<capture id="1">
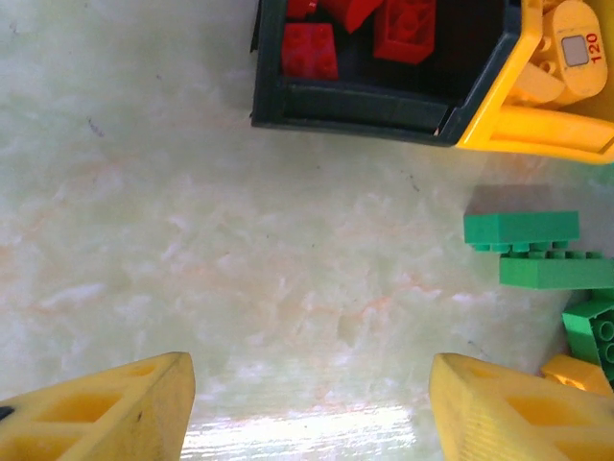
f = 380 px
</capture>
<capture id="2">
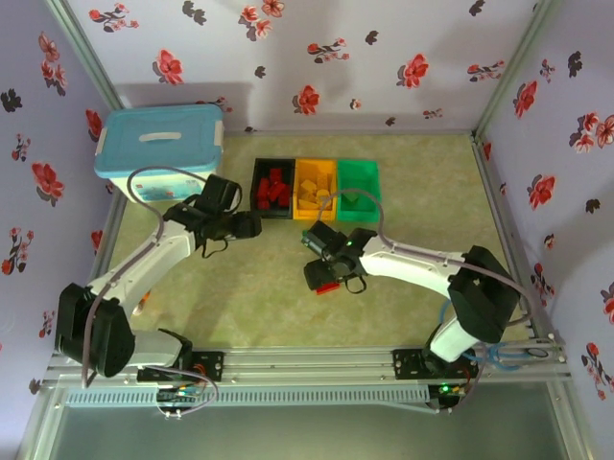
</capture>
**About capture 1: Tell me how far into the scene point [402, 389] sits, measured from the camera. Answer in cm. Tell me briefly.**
Estimated at 24.1 centimeters.

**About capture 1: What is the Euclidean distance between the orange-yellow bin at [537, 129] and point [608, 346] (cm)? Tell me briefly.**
approx 15.7 centimeters

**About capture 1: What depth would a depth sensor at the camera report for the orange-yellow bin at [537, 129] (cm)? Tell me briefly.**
Looks like 22.3 centimeters.

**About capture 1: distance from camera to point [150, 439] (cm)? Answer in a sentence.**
Point [150, 439] sits about 7.1 centimeters away.

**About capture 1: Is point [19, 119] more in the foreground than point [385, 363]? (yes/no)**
yes

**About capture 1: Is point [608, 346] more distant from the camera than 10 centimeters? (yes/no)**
yes

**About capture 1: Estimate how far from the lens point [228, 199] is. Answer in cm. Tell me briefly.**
About 21.8 centimeters from the camera.

